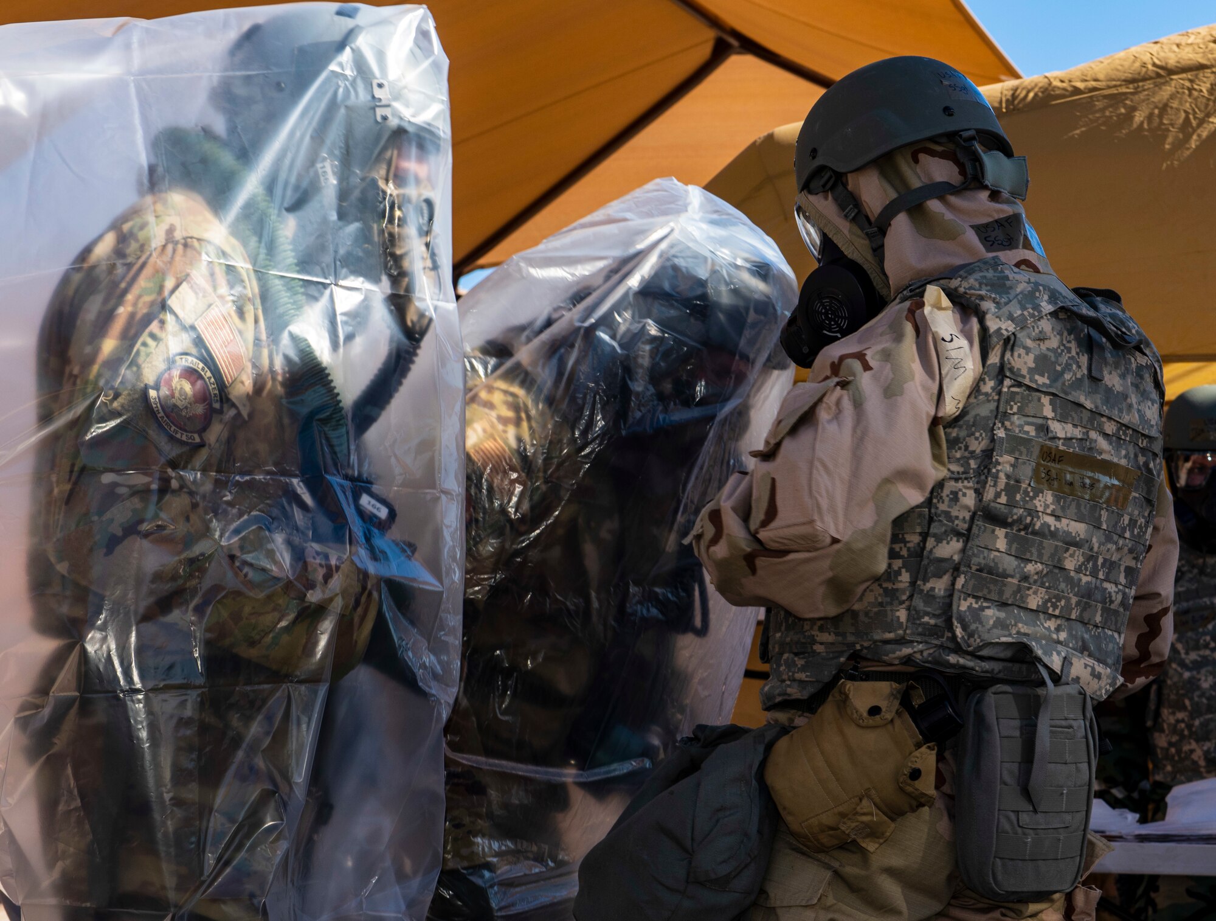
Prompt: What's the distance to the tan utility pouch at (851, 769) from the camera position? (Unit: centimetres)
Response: 202.5 centimetres

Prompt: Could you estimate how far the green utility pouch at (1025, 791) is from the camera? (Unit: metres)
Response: 2.017 metres

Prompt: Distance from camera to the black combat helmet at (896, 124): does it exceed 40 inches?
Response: yes

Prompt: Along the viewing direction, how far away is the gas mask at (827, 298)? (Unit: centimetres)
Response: 231.1 centimetres

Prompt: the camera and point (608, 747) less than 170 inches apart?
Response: yes

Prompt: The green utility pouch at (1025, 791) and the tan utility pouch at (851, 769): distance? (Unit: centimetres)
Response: 20.8 centimetres

